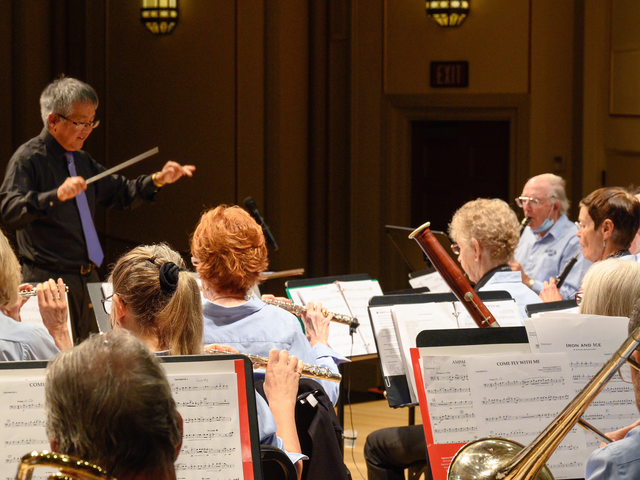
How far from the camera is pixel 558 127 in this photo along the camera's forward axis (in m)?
12.8

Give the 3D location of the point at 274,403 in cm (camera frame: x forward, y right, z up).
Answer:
(458, -12, -42)

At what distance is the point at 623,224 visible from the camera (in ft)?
22.7

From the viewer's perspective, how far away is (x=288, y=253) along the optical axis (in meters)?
13.2

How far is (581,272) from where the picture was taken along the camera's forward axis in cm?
881

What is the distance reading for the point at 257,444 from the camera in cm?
390

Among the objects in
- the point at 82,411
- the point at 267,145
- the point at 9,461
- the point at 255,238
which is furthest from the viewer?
the point at 267,145

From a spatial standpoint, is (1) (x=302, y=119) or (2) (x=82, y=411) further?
(1) (x=302, y=119)

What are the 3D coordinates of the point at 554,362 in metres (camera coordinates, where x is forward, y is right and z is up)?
(4.55, 0.61, -0.31)

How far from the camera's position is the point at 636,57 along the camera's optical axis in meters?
11.9

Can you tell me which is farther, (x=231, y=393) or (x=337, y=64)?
(x=337, y=64)

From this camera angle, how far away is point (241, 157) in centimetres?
1325

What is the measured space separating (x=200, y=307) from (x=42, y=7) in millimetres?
10348

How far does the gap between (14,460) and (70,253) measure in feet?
14.7

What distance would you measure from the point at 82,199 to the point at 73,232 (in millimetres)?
188

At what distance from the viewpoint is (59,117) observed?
8.08m

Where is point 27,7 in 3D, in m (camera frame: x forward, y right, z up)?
(14.11, -2.34, 1.86)

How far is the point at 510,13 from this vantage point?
1278cm

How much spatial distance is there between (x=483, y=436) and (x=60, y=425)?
6.49 ft

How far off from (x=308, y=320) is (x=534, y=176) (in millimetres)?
6674

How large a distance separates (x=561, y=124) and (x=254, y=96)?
7.48 ft

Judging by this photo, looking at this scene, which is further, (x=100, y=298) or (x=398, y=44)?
(x=398, y=44)

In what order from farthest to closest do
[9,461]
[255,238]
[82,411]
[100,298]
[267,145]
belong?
[267,145]
[100,298]
[255,238]
[9,461]
[82,411]
